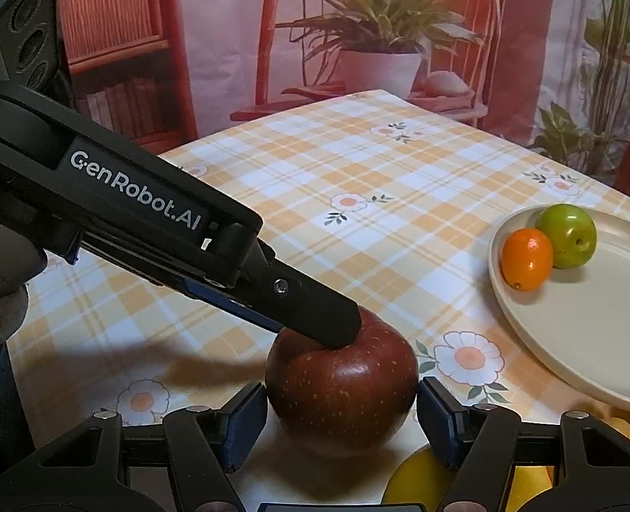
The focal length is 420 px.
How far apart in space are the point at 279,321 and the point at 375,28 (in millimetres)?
631

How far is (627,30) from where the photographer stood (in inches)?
23.62

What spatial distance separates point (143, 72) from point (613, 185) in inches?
40.43

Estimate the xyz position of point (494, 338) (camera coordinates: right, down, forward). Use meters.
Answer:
(0.103, 0.047, 0.225)

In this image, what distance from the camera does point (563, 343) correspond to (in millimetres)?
213

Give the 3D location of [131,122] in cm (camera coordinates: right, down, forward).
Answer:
(-31.4, -23.1, 65.0)

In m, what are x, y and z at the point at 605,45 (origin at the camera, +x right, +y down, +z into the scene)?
(0.578, -0.448, 0.629)

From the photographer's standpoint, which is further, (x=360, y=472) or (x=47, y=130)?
(x=360, y=472)

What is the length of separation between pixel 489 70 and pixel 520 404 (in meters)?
0.674

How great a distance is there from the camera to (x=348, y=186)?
0.373 meters

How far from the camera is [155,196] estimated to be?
91mm

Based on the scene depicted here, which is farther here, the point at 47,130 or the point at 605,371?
the point at 605,371

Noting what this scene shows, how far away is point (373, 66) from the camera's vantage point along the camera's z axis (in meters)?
0.653

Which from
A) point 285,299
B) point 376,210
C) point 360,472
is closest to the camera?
point 285,299

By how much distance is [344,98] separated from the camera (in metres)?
0.600

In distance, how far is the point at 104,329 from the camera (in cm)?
24.3

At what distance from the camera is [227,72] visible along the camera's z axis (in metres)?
0.636

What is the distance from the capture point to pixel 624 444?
62mm

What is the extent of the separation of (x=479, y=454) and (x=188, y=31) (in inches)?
27.04

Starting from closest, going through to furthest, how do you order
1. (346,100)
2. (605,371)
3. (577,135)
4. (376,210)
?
(605,371)
(376,210)
(346,100)
(577,135)

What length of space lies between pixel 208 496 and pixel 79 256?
1.000 ft

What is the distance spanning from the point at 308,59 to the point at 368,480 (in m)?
0.637

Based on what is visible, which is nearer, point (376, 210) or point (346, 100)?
point (376, 210)
